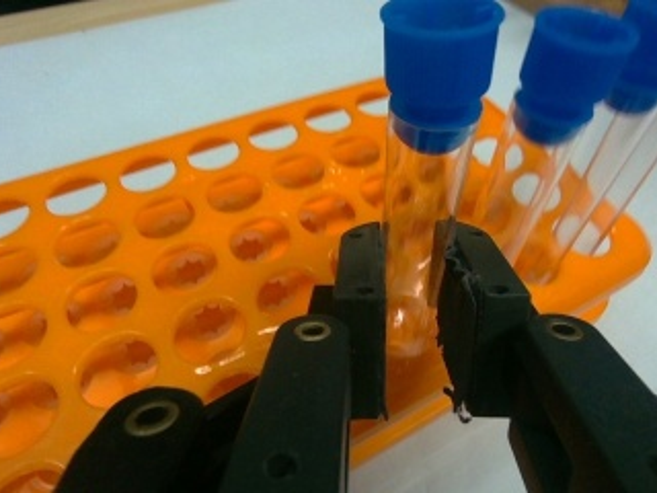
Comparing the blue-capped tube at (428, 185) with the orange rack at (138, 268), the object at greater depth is the orange rack.
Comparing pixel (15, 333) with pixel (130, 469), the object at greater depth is pixel (15, 333).
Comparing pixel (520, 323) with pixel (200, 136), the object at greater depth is pixel (200, 136).
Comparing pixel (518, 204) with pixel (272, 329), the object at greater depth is pixel (272, 329).
